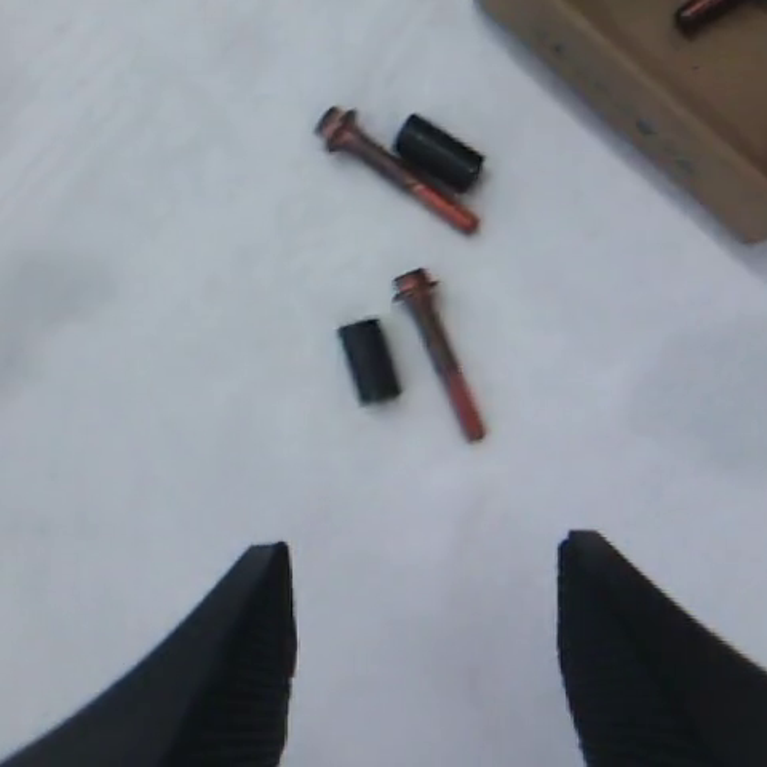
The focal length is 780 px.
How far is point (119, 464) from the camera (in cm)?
33.3
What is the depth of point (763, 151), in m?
0.316
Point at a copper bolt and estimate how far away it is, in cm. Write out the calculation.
Position in the image: (339, 128)
Edge pixels: (323, 115), (457, 229)
Apparent size = √((457 − 323)² + (229 − 115)²) = 176 px
True size ≈ 7.1 cm
Distance = focal length × true size / apparent size = 780 × 7.1 / 176 = 31.5 cm
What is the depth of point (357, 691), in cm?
32.8
